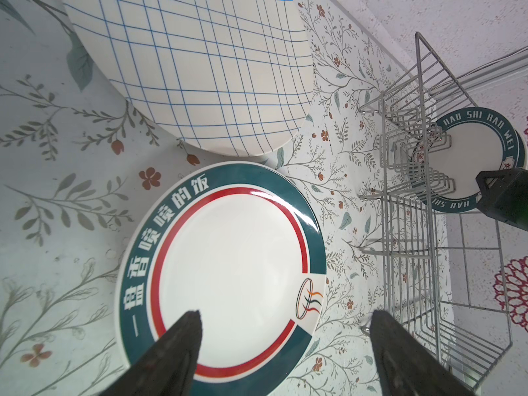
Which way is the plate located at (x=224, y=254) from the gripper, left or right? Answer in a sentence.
Relative to the gripper, the plate located at (x=224, y=254) is on the left.
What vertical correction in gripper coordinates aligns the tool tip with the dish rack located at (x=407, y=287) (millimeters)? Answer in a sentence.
The up/down move of the end effector in its own frame that lines it up with the dish rack located at (x=407, y=287) is 249 millimetres down.
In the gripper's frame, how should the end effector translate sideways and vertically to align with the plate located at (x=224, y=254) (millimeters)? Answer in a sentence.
Aligning the claw with the plate located at (x=224, y=254) in the gripper frame takes 62 millimetres left and 54 millimetres down.
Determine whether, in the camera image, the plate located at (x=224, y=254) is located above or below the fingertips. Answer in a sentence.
In the camera image, the plate located at (x=224, y=254) is above the fingertips.
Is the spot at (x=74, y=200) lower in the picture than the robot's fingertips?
No.
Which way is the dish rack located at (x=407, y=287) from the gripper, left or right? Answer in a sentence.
Relative to the gripper, the dish rack located at (x=407, y=287) is on the right.
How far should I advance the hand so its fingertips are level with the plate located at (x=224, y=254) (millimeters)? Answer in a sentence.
In the gripper's forward direction, the gap from the tips to the plate located at (x=224, y=254) measures 103 millimetres.
